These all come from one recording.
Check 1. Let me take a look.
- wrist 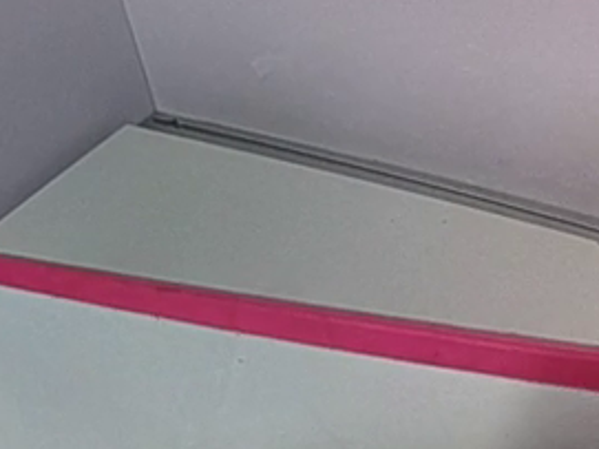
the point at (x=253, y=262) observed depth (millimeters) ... 546
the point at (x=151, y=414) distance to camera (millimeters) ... 134
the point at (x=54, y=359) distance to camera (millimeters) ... 141
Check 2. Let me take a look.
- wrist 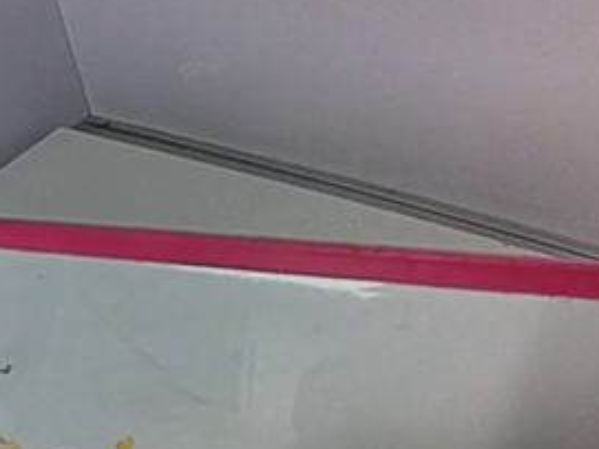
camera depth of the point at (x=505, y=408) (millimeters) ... 120
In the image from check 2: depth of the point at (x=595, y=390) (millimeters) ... 117
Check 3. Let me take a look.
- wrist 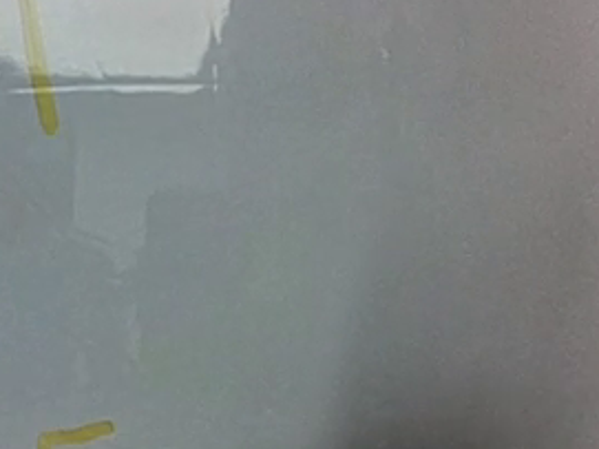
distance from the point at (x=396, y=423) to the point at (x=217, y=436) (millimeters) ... 32
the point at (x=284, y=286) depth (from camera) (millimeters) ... 125
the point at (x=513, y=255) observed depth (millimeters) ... 124
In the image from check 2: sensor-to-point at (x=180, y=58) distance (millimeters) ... 682
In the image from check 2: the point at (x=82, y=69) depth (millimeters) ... 778
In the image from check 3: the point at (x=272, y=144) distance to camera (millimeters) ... 119
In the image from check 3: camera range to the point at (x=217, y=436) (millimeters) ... 132
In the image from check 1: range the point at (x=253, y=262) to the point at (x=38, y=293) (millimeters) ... 406
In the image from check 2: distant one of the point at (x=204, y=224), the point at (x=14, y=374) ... point at (x=204, y=224)
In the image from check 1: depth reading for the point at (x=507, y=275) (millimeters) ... 489
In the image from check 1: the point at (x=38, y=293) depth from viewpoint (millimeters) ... 140
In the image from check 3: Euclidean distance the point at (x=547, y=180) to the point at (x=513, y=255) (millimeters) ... 14
